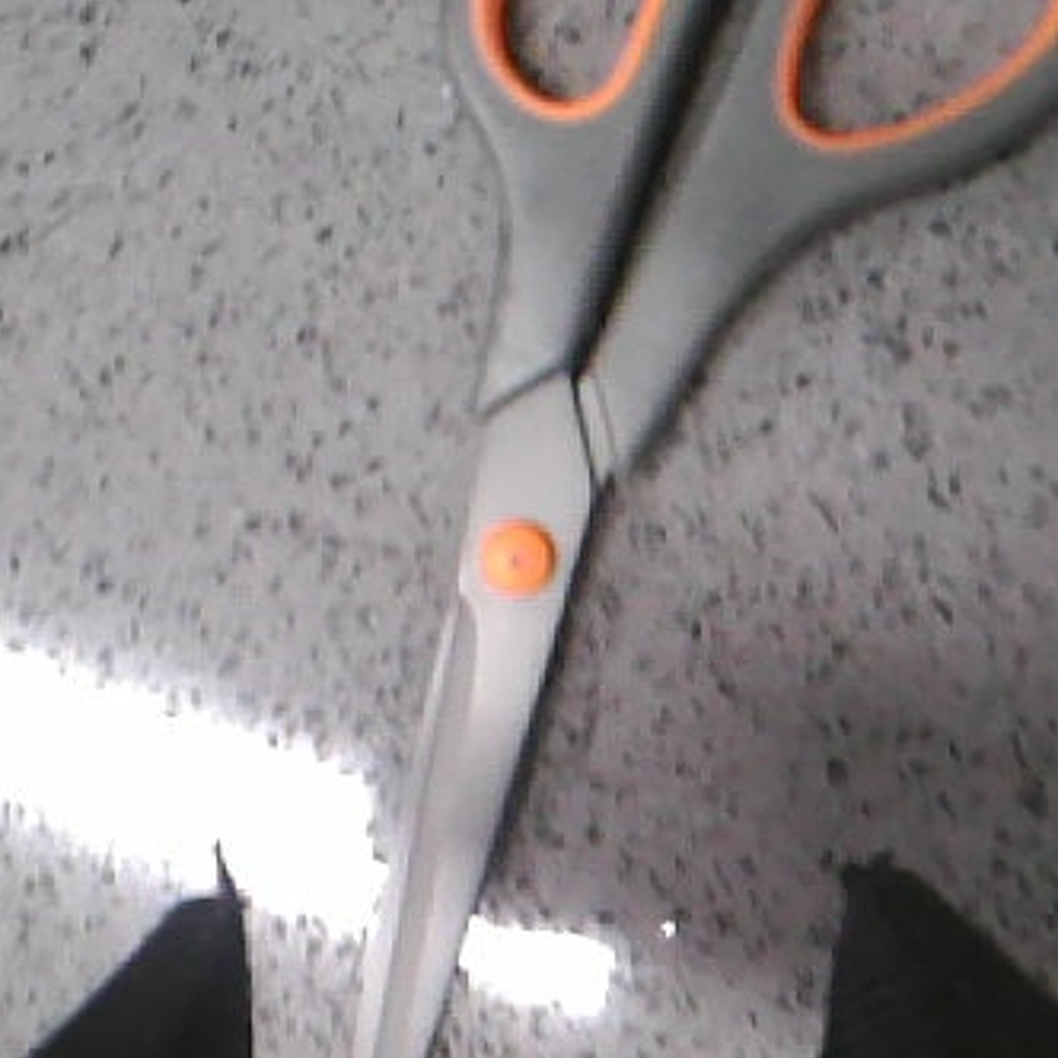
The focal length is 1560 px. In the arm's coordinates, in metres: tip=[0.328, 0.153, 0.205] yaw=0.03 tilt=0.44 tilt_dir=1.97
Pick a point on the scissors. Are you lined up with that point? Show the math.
Scissors: pixel (661, 192)
Spot straight below the gripper: (668, 847)
Offset right in the image ≈ 0.003 m
Offset up in the image ≈ 0.084 m
Image right, in the arm's axes = (cos(yaw), sin(yaw)) = (cos(0.03), sin(0.03)) = (1.000, 0.030)
Image up, in the arm's axes = (-sin(yaw), cos(yaw)) = (-0.030, 1.000)
Move = offset right * image right + offset up * image up = 0.003 * (1.000, 0.030) + 0.084 * (-0.030, 1.000) = (0.000, 0.084) m
Target = tip + move = (0.328, 0.153) + (0.000, 0.084) = (0.328, 0.237) m
Distance to move = sqrt(0.000^2 + 0.084^2) = 0.084 m
Lined up (within 0.02 m)? 0.084 >= 0.02, so no
